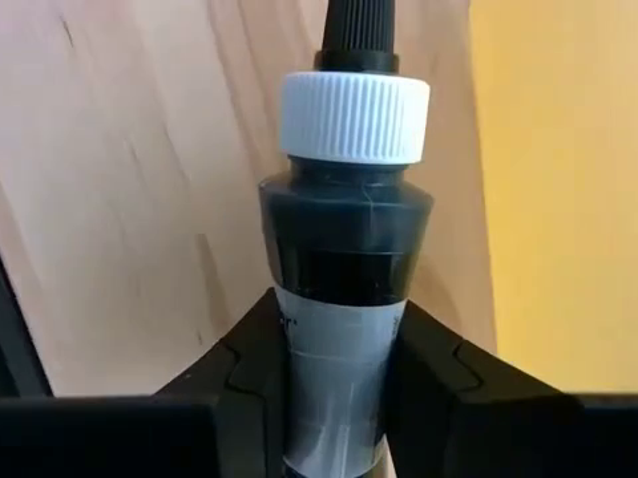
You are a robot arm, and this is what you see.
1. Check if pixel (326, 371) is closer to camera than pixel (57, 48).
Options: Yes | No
Yes
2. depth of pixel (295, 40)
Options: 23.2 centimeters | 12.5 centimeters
12.5 centimeters
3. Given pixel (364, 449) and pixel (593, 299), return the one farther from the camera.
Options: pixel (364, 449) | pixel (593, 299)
pixel (593, 299)
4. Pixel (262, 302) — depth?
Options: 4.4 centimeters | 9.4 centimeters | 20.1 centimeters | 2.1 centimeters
9.4 centimeters
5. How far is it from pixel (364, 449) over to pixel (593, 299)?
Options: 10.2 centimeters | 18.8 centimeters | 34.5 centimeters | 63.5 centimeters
10.2 centimeters
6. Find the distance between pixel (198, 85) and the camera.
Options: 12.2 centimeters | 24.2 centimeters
12.2 centimeters
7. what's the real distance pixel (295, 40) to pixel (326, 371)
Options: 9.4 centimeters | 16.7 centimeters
9.4 centimeters
